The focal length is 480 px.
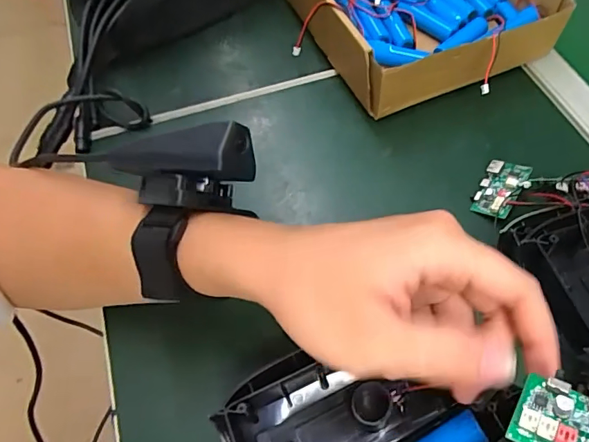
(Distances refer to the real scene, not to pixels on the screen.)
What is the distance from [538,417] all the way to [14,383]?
3.810 feet

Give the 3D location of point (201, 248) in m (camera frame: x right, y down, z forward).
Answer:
(-0.041, 0.013, 0.241)

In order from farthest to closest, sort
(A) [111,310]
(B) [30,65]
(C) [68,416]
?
(B) [30,65], (C) [68,416], (A) [111,310]

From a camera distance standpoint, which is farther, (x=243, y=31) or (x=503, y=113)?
(x=243, y=31)

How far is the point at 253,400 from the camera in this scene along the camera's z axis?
0.288 metres

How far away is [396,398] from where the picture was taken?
273 mm

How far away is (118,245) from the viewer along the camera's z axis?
11.27 inches

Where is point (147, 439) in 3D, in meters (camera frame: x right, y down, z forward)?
(-0.081, 0.127, 0.303)

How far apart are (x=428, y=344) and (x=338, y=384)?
0.126 m

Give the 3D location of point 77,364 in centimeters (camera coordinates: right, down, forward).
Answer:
(-40.9, 28.0, 104.3)

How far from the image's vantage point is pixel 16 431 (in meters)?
1.083

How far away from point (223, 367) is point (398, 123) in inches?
9.49

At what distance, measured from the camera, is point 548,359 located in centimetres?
18.6

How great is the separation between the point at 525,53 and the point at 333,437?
0.358 metres

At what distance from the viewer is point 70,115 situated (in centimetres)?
43.5

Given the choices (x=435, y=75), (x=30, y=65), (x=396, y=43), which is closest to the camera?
(x=435, y=75)

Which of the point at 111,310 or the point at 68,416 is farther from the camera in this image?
the point at 68,416

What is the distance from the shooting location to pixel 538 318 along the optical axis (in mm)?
186

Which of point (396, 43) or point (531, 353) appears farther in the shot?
point (396, 43)

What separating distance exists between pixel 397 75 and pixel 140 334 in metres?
0.259

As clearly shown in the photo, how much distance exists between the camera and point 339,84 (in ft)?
1.430

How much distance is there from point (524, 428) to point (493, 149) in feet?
0.851

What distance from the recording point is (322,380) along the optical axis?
0.294 m
